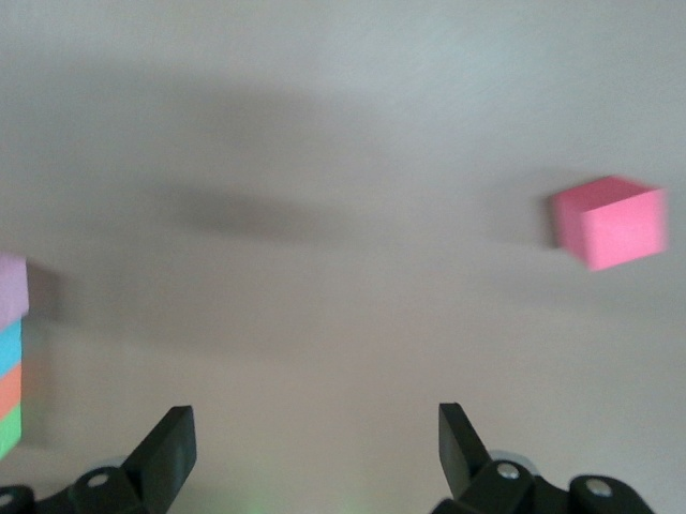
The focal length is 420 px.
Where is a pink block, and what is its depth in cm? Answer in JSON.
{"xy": [611, 220], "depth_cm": 34.4}
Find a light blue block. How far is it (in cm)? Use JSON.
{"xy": [11, 336], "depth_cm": 43.5}
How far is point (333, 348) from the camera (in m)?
0.464
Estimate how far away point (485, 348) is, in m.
0.465
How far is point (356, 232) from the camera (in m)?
0.411
